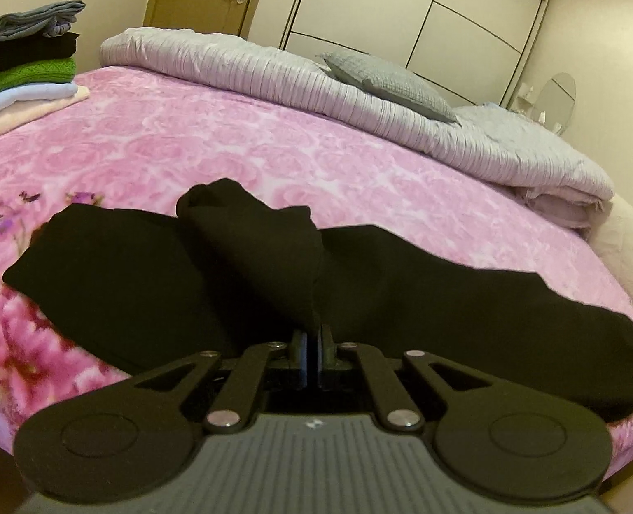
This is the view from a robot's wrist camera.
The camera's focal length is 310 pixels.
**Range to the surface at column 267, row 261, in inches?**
I'd estimate 6.6 in.

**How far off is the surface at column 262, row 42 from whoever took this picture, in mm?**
About 1678 mm.

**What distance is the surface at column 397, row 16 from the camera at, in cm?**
Somewhere near 155.6 cm.

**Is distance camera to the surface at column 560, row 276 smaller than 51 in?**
yes

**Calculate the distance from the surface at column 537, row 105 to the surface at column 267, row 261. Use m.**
It comes to 2.257 m.

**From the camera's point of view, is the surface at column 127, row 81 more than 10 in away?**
yes

